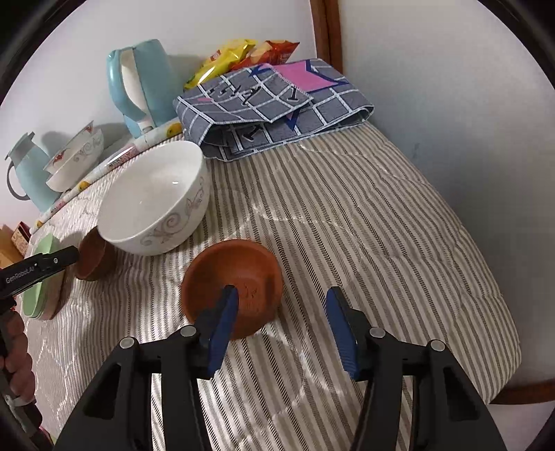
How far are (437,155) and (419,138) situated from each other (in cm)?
4.9

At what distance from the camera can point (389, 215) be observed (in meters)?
0.182

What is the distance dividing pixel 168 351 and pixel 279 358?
91mm

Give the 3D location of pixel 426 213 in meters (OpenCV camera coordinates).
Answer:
(0.145, -0.023, 0.178)

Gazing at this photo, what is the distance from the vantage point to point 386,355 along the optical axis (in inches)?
2.41

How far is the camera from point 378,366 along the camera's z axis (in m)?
0.057

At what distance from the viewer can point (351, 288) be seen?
0.499ft

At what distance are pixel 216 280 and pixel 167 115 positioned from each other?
0.358 metres

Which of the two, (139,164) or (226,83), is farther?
(226,83)

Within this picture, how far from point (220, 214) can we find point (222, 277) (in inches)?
3.02

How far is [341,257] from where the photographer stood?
0.167 m

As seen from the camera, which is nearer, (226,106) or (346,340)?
(346,340)

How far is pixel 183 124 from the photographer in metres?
0.242

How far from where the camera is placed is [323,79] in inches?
10.30

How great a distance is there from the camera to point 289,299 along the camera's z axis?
153mm

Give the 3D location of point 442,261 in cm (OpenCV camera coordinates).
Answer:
(14.5, 2.2, 15.2)

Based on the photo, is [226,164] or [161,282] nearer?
[161,282]
